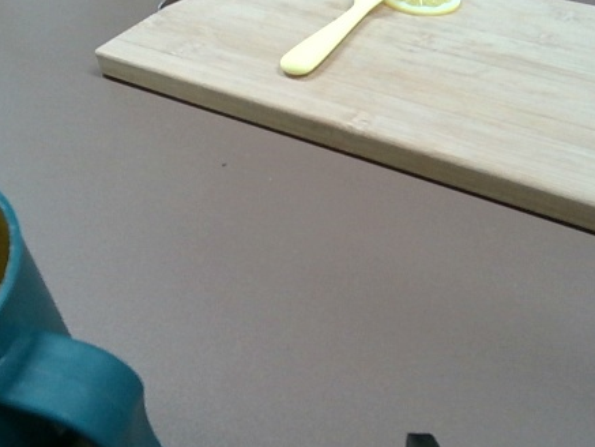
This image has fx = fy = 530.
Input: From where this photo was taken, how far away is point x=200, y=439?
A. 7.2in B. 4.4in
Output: A. 7.2in
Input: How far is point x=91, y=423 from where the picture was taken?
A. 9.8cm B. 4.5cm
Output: A. 9.8cm
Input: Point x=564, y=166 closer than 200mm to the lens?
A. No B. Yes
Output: A. No
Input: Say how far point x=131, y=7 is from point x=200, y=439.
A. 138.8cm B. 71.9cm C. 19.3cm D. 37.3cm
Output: D. 37.3cm
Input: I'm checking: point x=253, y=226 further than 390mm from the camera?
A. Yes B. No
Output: B. No
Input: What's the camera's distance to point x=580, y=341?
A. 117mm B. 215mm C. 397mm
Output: B. 215mm
